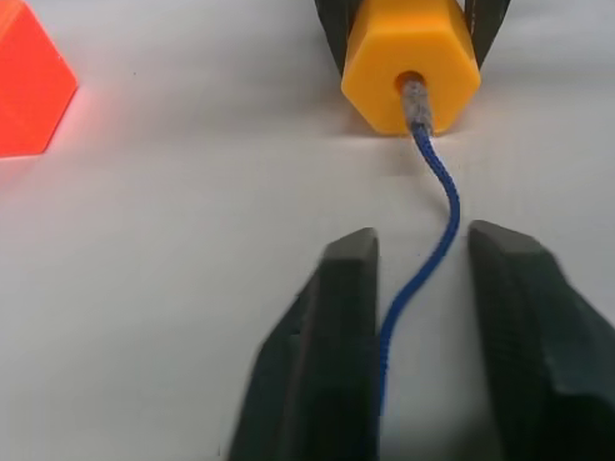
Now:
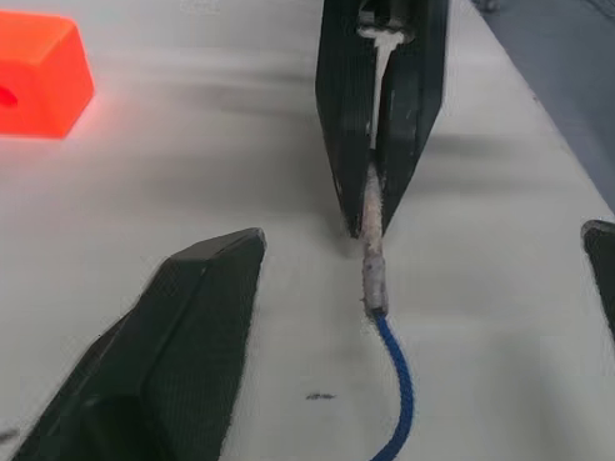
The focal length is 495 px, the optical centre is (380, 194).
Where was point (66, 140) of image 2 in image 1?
[49, 150]
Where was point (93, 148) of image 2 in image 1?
[80, 157]
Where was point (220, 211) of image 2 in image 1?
[234, 225]
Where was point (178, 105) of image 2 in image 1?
[176, 82]
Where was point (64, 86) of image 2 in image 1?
[27, 87]
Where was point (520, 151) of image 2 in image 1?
out of view
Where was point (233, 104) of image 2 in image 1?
[241, 69]
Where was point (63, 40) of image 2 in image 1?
[7, 29]
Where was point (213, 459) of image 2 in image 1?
on the gripper
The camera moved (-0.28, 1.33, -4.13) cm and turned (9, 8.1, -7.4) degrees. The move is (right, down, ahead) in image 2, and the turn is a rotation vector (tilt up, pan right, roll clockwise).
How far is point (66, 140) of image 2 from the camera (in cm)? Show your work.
In image 1: (49, 150)
Lens distortion: small
With the camera's turn undone = (49, 150) rotated by (-9, -8.1, 7.4) degrees = (-55, 176)
Disparity in x = -55 - 66 = -121 px
Pixels from centre = -55 - 380 = -435 px
Depth = (focal length * move right - pixels from centre * move ahead) / disparity = (495 * (-0.28) - (-435) * (-4.13)) / (-121) = (-138.6 - 1796.55) / (-121) = -1935.15 / (-121) = 16.0 cm
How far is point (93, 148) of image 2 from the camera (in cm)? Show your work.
In image 1: (80, 157)
Lens distortion: small
With the camera's turn undone = (80, 157) rotated by (-9, -8.1, 7.4) degrees = (-20, 188)
Disparity in x = -20 - 93 = -113 px
Pixels from centre = -20 - 380 = -400 px
Depth = (focal length * move right - pixels from centre * move ahead) / disparity = (495 * (-0.28) - (-400) * (-4.13)) / (-113) = (-138.6 - 1652) / (-113) = -1790.6 / (-113) = 15.8 cm
